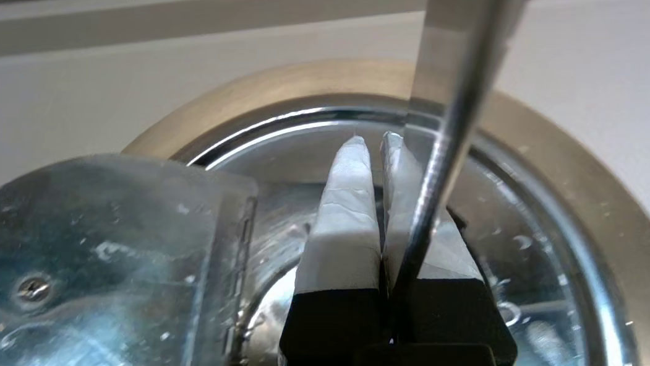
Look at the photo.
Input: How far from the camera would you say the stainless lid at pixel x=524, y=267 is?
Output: 18.2 centimetres
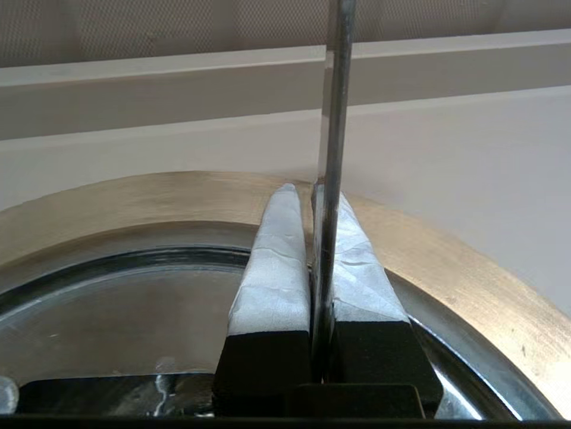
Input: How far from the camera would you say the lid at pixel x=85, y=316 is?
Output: 12.1 centimetres
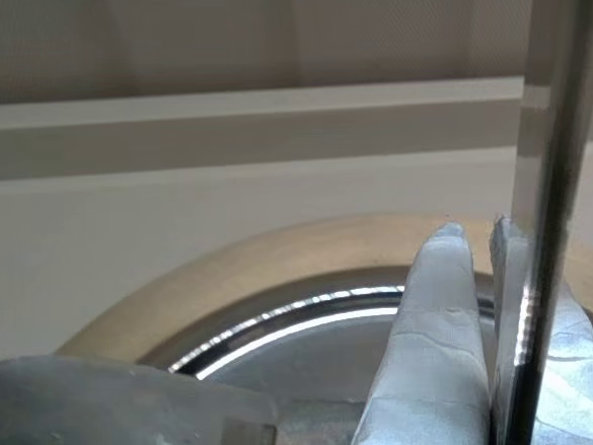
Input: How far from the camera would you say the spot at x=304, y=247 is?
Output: 26.1 centimetres
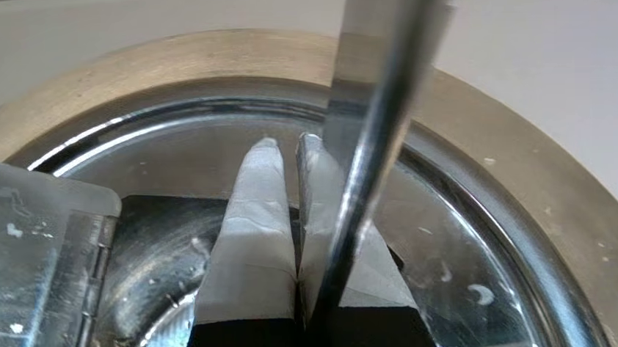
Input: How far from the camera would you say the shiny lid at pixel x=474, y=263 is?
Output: 17.4 centimetres
